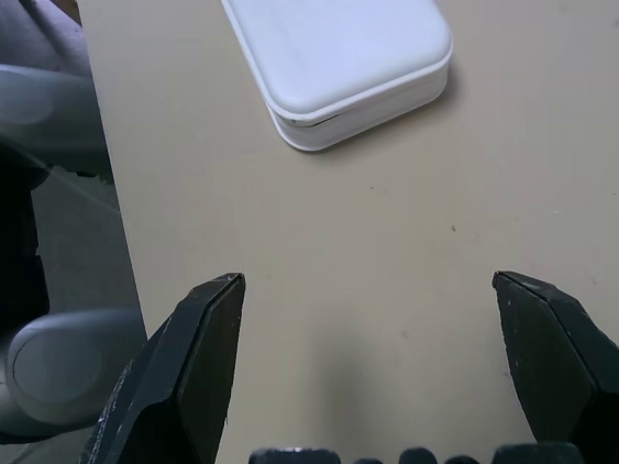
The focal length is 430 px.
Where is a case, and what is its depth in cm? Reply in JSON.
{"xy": [343, 61], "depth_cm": 19.0}
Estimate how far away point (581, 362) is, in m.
0.082
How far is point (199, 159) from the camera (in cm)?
20.7
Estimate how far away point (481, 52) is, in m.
0.209
